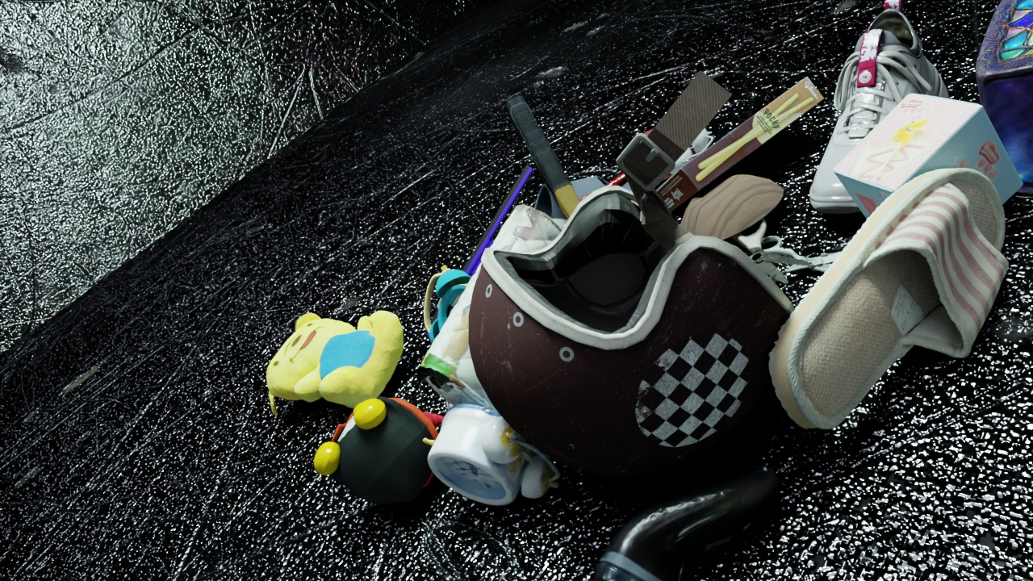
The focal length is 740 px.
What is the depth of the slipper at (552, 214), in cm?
94.0
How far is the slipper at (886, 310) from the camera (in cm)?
52.6
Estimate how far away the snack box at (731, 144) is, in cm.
86.5
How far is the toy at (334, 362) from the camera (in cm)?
91.8
